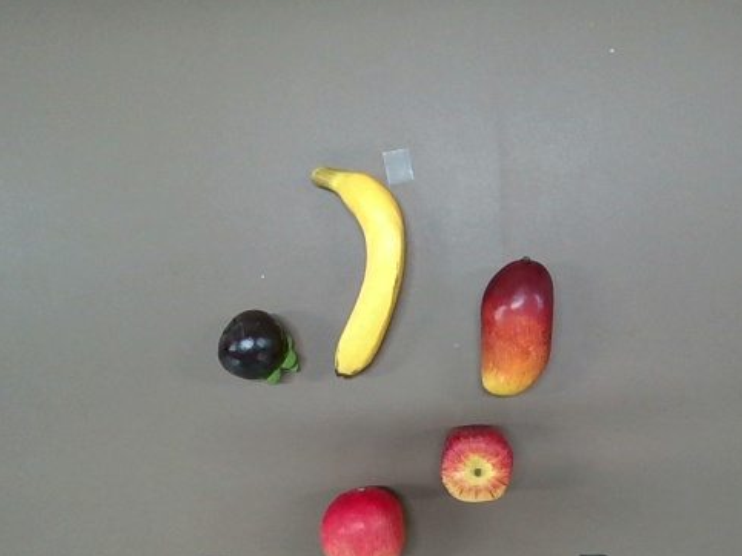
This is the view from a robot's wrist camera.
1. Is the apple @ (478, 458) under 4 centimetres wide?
no
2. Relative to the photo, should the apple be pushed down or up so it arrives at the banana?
up
